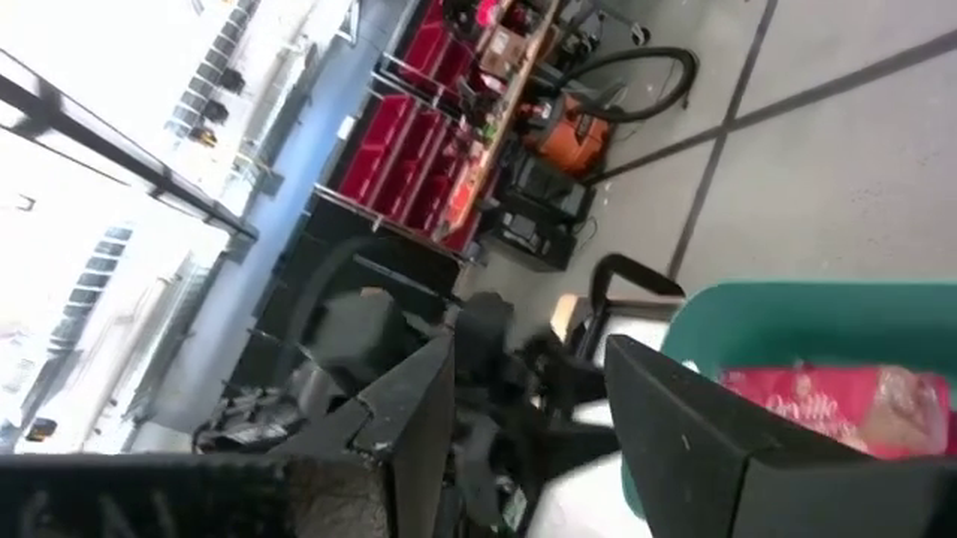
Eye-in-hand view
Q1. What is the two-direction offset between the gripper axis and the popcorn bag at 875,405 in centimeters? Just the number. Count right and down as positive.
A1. (+20.6, +10.5)

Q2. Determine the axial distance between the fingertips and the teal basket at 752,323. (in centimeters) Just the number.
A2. 24.2

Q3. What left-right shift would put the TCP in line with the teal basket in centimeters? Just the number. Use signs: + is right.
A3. +20.2

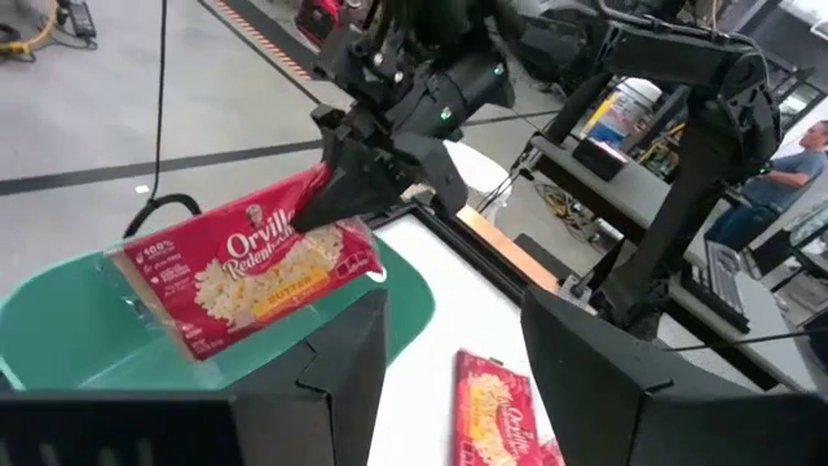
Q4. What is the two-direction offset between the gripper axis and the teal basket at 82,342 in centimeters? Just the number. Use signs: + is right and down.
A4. (-23.6, +10.6)

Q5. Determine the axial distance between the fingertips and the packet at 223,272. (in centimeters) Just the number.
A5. 16.8

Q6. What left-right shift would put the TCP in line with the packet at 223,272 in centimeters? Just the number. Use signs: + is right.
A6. -14.6

